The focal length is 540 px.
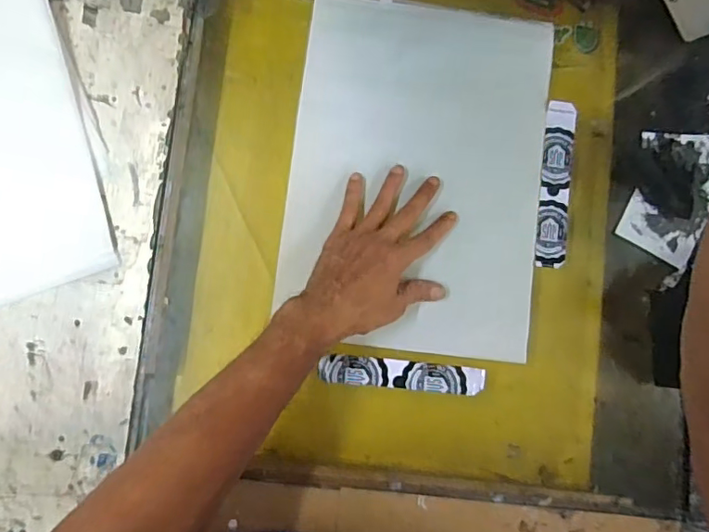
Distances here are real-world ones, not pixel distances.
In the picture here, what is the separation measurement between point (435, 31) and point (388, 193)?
178 mm

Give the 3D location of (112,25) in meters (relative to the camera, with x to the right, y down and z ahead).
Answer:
(-0.235, -0.235, 0.526)

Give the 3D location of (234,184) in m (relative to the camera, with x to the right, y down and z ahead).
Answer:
(-0.123, -0.085, 0.561)

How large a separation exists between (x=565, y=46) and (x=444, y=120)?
0.603 feet

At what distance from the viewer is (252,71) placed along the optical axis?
1.852 feet

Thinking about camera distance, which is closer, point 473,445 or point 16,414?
point 16,414

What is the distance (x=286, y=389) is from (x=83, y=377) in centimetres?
21.1

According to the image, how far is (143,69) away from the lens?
1.719 ft

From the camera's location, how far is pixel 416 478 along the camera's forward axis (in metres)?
0.513

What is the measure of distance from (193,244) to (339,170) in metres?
0.168

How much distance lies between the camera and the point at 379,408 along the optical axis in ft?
1.885

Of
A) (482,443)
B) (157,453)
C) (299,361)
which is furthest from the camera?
(482,443)

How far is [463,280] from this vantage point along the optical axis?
1.761 ft

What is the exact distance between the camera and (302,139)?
20.49 inches

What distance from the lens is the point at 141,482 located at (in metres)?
0.352

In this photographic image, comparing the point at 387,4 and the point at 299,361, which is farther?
the point at 387,4

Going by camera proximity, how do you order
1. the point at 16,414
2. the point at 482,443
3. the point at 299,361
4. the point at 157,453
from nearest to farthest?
the point at 157,453
the point at 299,361
the point at 16,414
the point at 482,443

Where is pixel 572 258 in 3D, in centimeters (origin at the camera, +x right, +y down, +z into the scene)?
(24.0, -0.9, 58.3)

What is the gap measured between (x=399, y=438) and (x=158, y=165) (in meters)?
0.367

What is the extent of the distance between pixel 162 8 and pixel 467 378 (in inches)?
18.44

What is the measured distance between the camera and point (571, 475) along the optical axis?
0.548m

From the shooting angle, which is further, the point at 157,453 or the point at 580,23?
the point at 580,23

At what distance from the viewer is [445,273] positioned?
1.763 feet
